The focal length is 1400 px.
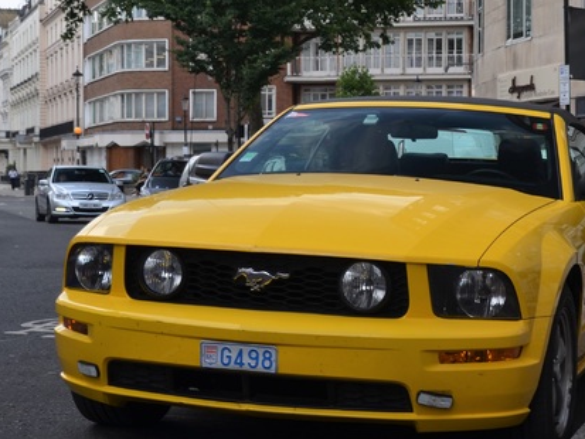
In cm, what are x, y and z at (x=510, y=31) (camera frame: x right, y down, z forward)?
(580, -499, 3699)

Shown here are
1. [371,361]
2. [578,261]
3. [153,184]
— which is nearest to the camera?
[371,361]

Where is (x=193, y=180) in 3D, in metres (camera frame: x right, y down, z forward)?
(-1.72, -0.68, 24.42)

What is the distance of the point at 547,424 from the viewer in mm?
5295

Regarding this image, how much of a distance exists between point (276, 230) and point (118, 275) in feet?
2.25

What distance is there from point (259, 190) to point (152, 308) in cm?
89

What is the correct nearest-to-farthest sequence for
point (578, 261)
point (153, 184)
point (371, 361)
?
point (371, 361)
point (578, 261)
point (153, 184)

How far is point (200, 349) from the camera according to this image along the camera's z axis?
16.8 feet

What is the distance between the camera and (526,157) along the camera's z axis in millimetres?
6594

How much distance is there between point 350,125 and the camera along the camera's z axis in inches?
271

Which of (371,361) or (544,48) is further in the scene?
(544,48)

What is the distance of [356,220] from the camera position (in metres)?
5.27

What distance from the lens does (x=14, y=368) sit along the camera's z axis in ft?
26.4

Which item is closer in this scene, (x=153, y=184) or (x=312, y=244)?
(x=312, y=244)

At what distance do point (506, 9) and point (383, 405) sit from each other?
109ft

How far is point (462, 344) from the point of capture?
16.2 feet

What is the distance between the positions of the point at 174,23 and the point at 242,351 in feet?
107

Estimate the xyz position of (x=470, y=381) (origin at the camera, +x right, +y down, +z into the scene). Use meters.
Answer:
(0.64, 0.58, 4.97)

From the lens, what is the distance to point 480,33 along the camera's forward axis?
40.9 meters

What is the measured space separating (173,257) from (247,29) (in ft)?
104

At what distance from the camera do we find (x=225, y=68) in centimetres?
3684

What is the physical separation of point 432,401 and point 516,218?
0.94 meters

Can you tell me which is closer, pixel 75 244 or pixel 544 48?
pixel 75 244
